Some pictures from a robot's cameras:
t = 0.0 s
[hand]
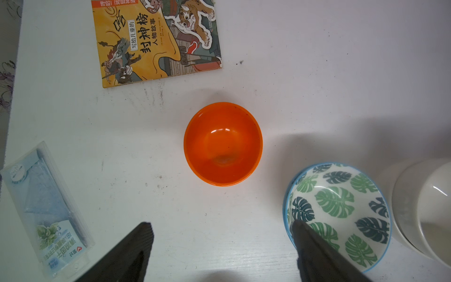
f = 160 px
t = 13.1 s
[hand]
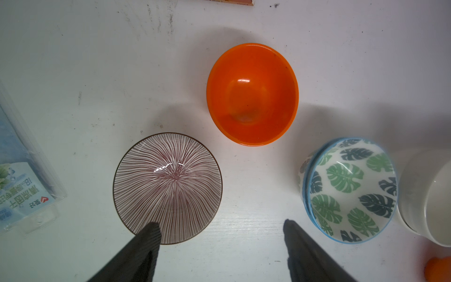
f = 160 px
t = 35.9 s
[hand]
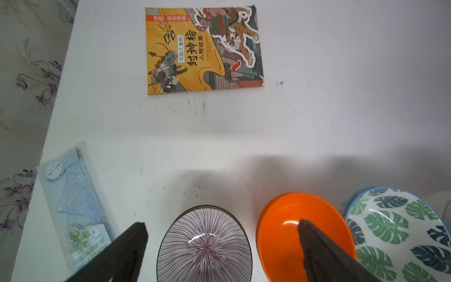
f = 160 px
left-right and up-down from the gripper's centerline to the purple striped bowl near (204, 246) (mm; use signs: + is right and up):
[-27, -147]
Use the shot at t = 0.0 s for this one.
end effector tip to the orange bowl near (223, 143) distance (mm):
179
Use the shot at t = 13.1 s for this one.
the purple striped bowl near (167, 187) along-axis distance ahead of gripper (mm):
101
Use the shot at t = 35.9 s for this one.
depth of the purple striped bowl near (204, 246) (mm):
231
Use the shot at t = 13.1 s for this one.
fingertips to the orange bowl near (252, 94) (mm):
181
